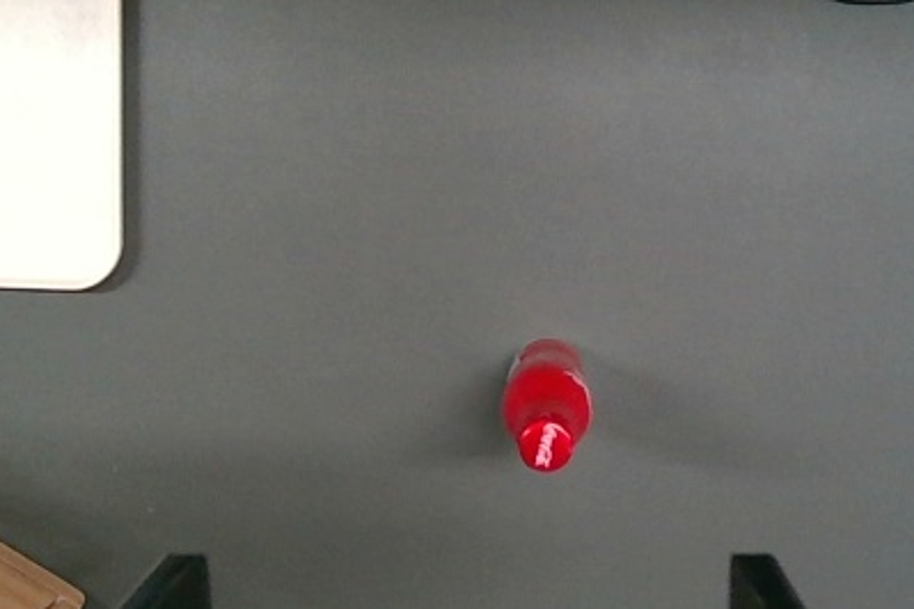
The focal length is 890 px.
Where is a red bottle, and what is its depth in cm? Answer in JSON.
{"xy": [546, 399], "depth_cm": 47.7}
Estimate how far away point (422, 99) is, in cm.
61.2
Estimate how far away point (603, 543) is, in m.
0.634
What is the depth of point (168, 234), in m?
0.623
